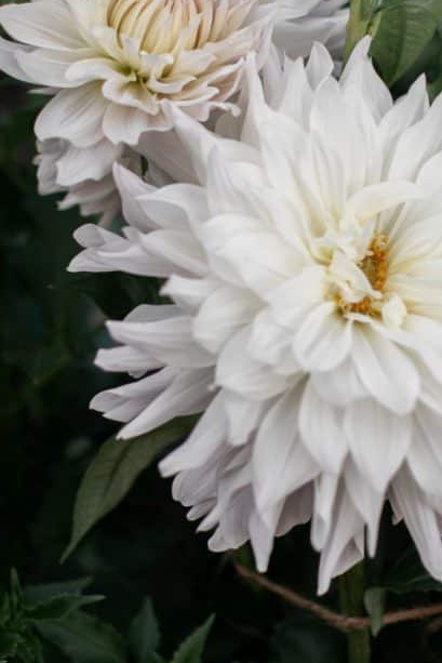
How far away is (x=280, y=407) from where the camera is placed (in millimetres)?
417

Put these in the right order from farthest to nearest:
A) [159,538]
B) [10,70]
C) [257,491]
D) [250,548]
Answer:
[159,538] → [250,548] → [10,70] → [257,491]

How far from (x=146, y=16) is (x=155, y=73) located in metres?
0.02

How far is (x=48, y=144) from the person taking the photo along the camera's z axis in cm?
52

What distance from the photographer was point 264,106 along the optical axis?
436 millimetres

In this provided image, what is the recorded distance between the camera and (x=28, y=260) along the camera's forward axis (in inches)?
32.2

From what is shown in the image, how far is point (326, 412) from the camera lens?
408mm

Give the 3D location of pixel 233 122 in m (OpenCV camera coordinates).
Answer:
(0.01, -0.09, 0.48)

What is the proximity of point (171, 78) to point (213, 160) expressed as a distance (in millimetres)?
88

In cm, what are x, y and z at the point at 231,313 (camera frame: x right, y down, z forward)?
(0, -1, 41)

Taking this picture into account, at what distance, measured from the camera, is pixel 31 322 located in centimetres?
84

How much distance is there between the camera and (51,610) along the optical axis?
0.60 metres

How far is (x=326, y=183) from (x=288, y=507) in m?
0.13

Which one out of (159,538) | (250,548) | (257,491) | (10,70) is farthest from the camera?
(159,538)

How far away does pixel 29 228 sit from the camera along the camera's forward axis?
0.82m

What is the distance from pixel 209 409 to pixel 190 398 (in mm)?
23

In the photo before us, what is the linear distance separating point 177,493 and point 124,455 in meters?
0.09

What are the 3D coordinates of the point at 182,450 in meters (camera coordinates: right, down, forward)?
(-0.01, 0.04, 0.42)

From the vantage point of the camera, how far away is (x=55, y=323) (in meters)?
0.80

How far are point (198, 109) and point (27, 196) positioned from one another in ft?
1.18

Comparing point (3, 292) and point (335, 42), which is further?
point (3, 292)

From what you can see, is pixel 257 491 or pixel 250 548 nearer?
pixel 257 491

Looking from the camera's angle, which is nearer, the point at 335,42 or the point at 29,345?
the point at 335,42
